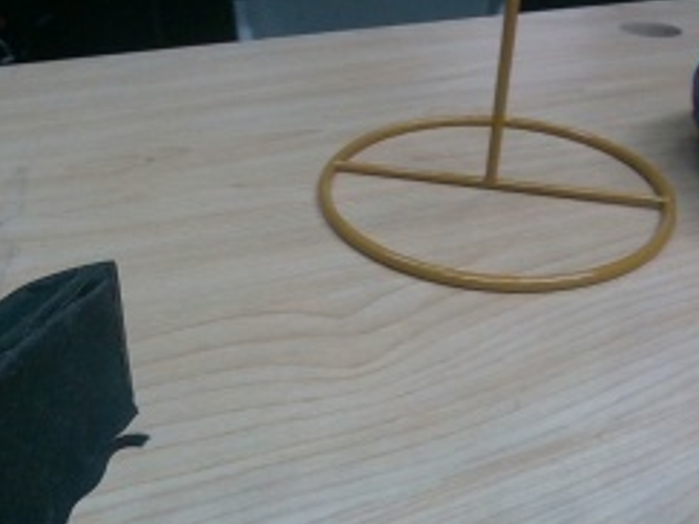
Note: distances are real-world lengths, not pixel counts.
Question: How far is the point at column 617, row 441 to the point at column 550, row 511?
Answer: 3 centimeters.

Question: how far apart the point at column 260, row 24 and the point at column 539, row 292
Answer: 163 centimeters.

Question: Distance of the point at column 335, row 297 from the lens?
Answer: 23 centimeters.

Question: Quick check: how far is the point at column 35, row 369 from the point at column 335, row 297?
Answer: 16 centimeters.

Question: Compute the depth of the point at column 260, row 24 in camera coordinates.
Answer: 169 centimeters.

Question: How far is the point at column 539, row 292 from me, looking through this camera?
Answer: 23 centimeters.

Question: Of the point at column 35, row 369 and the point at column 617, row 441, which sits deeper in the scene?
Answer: The point at column 617, row 441.

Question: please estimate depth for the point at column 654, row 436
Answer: 17 centimeters.

